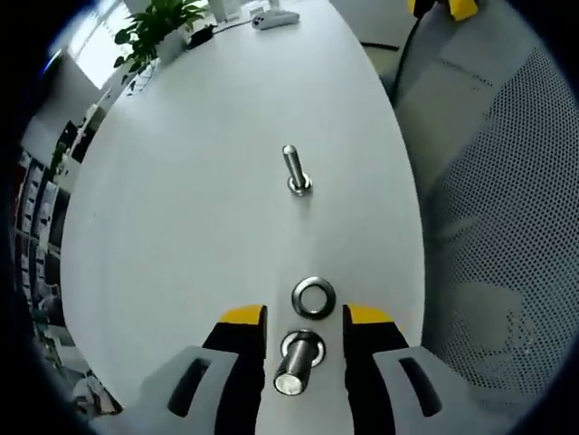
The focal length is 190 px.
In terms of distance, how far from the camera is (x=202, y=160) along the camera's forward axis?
0.210 m

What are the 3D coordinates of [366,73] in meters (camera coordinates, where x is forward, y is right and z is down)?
(0.216, 0.101, -0.225)

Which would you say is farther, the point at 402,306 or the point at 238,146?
the point at 238,146

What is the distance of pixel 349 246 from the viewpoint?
0.160 m

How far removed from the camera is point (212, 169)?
0.203 m

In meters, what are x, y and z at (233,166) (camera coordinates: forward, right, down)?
(0.199, -0.075, -0.061)

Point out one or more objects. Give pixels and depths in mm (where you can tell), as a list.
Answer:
- steel washer [313, 297]: 153 mm
- white table [181, 208]: 196 mm
- grey mesh office chair [488, 227]
- short threaded stud [297, 360]: 99 mm

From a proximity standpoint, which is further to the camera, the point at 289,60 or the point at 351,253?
the point at 289,60

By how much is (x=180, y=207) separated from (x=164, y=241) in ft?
0.153

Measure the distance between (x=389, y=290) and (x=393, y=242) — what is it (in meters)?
0.042

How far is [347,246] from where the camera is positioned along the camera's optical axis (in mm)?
160

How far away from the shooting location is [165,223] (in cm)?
19.5

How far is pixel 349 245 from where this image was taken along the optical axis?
16.0 centimetres

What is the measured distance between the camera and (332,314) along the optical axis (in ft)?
0.483

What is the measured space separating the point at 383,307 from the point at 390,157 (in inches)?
5.76

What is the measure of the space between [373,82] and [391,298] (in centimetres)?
27.8

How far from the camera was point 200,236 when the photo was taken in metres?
0.183
